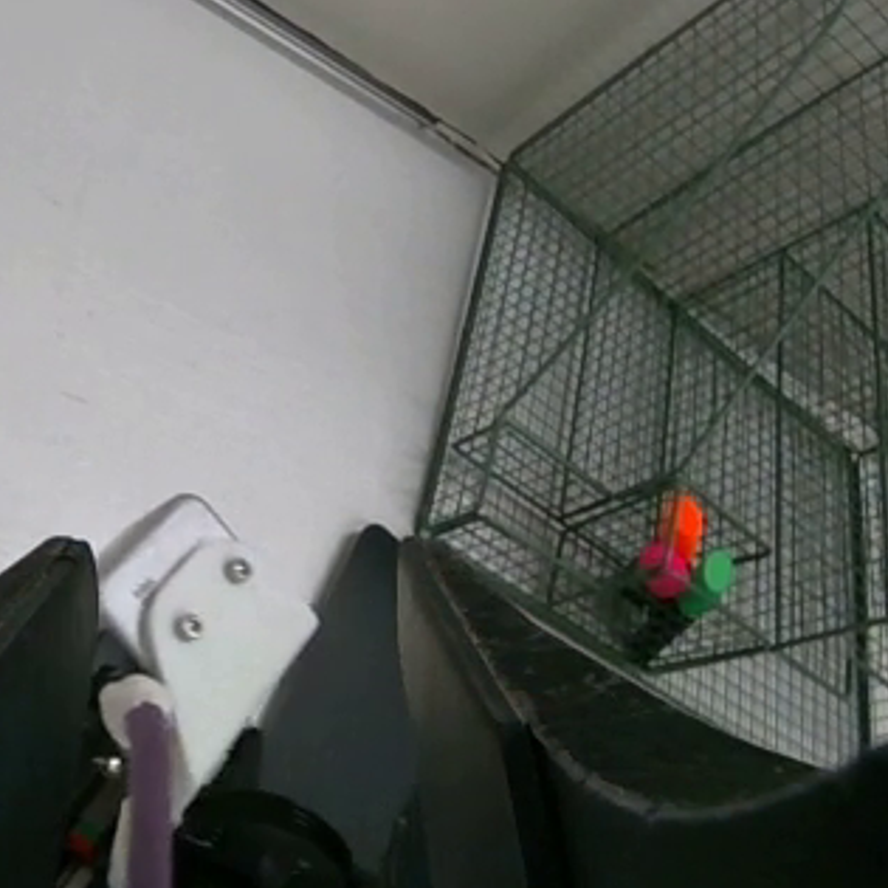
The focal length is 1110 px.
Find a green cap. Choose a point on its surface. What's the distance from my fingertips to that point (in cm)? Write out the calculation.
Where the fingertips would meet: pixel (244, 560), depth ≈ 14.9 cm
Green cap: pixel (714, 576), depth ≈ 54.8 cm
Ahead = object depth - fingertip depth = 54.8 - 14.9 = 39.9 cm
Right of the fingertips ≈ 21.8 cm
Down from the fingertips ≈ 5.2 cm
Total distance = sqrt(ahead^2 + right^2 + down^2) = sqrt(39.9^2 + 21.8^2 + 5.2^2) = 45.8 cm
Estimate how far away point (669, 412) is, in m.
0.733
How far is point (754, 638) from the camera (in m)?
0.665
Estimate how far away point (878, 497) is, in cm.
85.7
